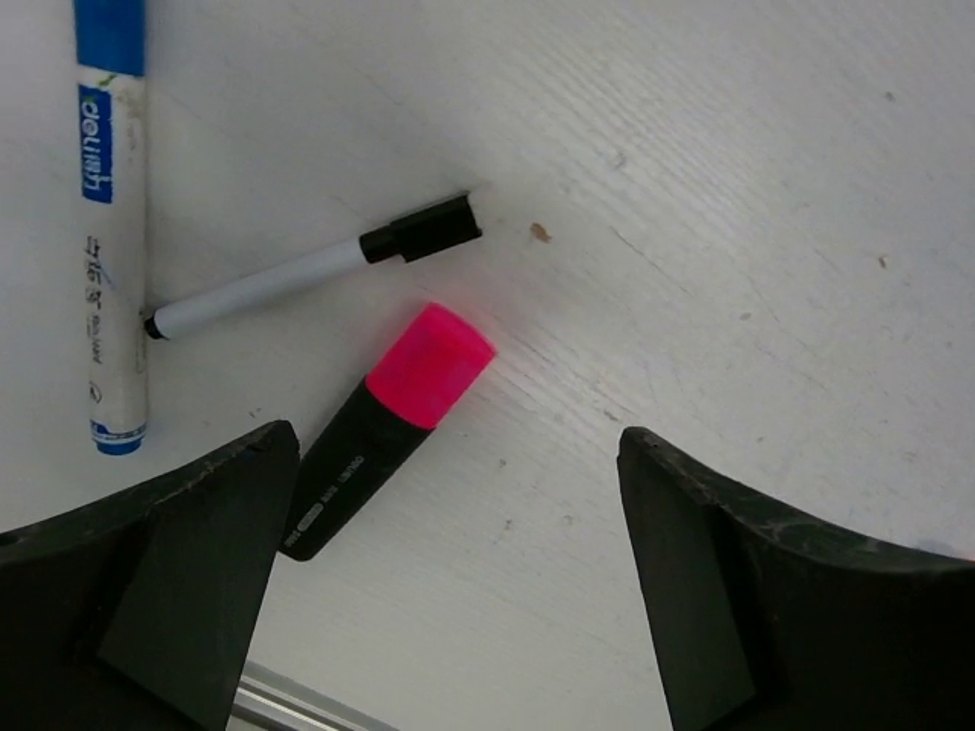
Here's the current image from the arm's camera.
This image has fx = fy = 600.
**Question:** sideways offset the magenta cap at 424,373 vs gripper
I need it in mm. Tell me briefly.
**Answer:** It comes to 10 mm left.

